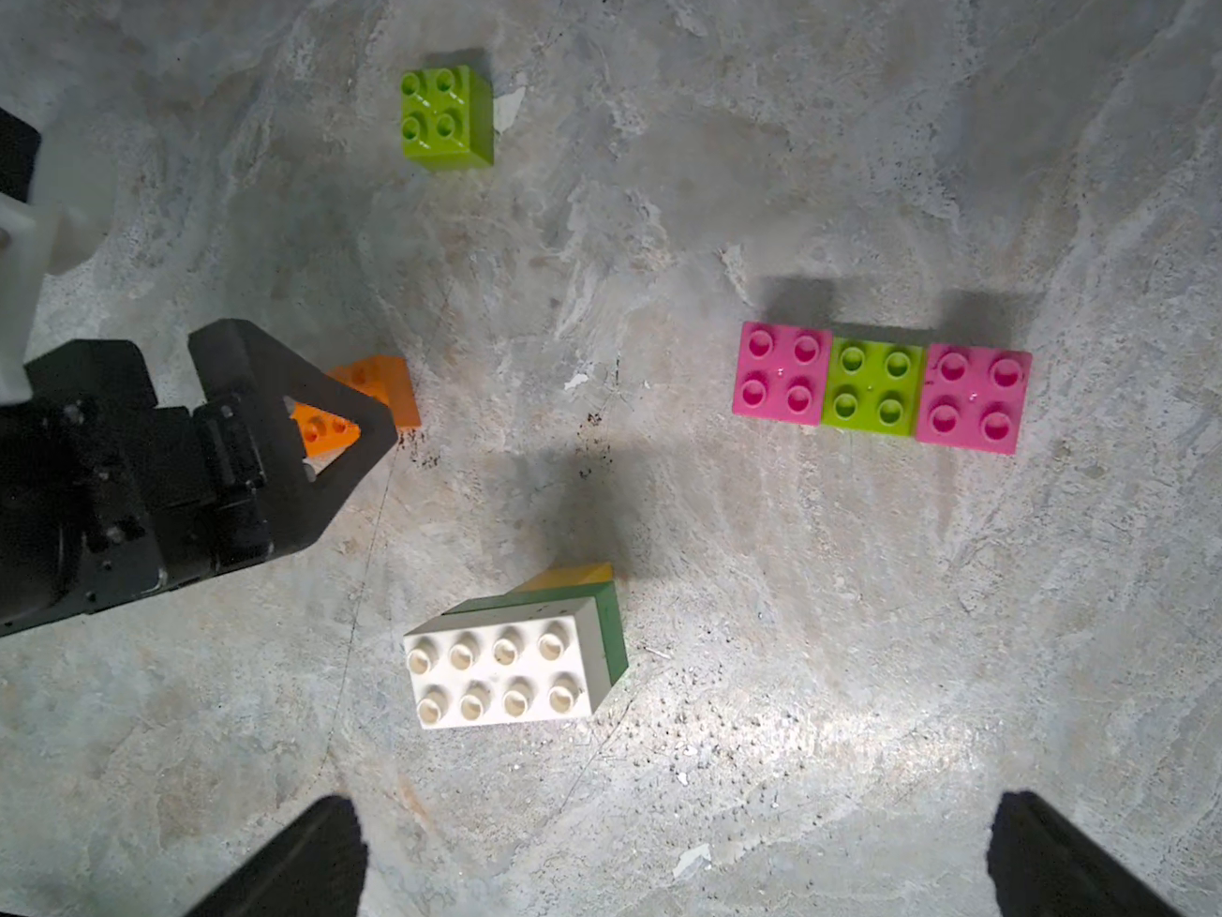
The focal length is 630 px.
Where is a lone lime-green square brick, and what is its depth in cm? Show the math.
Pixel: (447, 117)
Opposite edges: (400, 120), (494, 115)
Size in pixels = sqrt((494 - 400)^2 + (120 - 115)^2) = 94 px
True size ≈ 3.7 cm
Depth = focal length * true size / size in pixels = 630 * 3.7 / 94 = 24.8 cm
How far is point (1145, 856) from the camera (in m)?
0.238
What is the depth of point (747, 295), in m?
0.255
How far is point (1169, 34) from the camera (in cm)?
21.7
